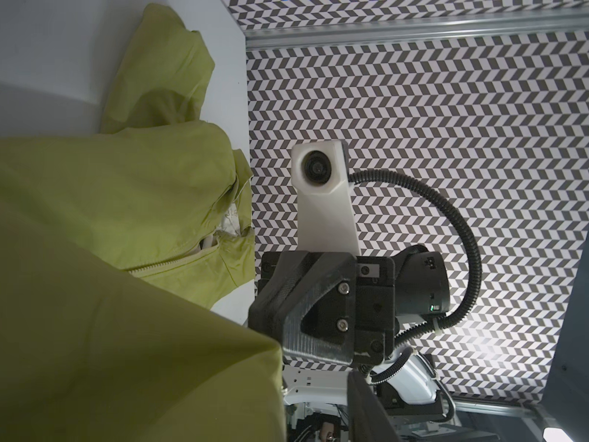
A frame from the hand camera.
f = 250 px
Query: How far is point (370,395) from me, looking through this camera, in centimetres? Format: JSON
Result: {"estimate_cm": 7.1}
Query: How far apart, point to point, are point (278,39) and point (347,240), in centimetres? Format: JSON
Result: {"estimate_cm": 64.5}
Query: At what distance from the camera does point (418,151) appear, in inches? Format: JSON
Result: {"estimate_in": 24.8}
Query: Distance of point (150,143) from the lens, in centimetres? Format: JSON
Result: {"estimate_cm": 25.7}
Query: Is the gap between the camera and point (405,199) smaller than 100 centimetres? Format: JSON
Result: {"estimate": true}
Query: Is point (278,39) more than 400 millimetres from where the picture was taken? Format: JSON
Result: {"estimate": true}
